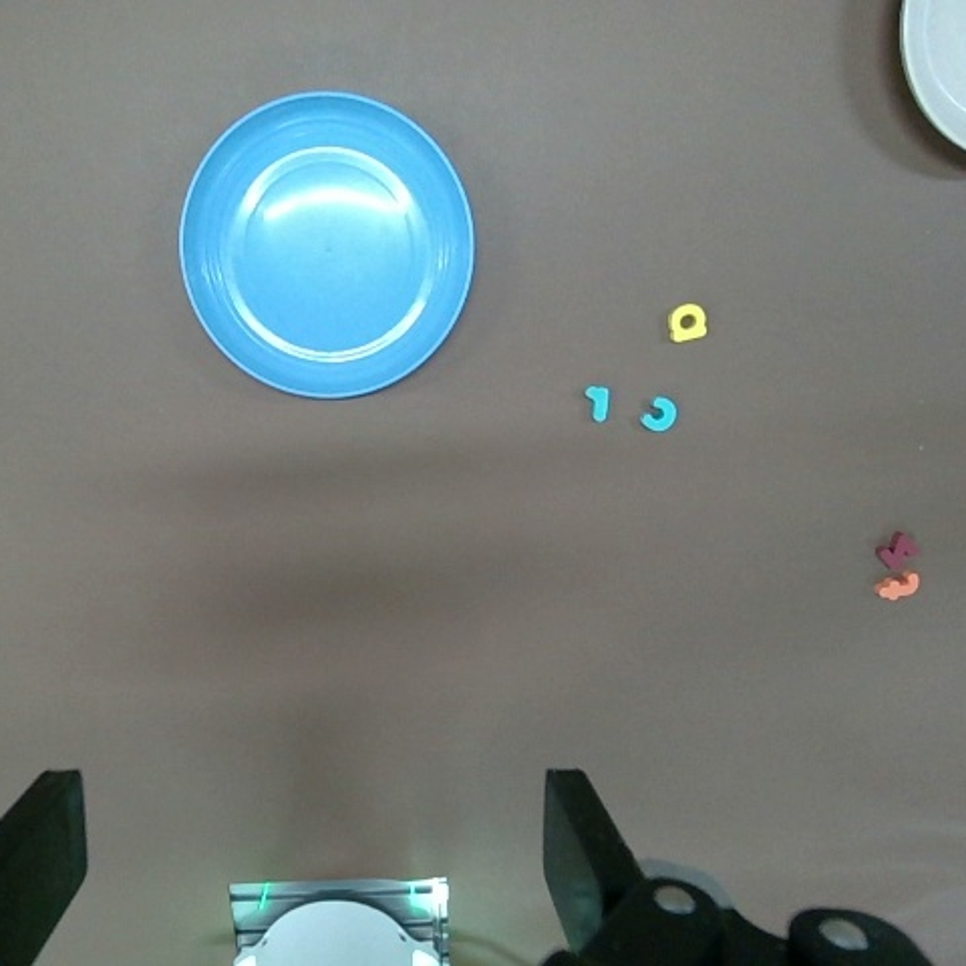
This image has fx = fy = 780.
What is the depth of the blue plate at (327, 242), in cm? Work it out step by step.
Actual span ≈ 19.9 cm
Edges: (327, 91), (327, 397)
Apparent span = 397 - 91 = 306 px
Depth = focal length * actual span / apparent span = 780 * 19.9 / 306 = 50.7 cm
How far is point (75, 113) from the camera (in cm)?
52.2
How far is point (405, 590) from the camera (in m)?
0.615
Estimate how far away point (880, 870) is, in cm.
69.0
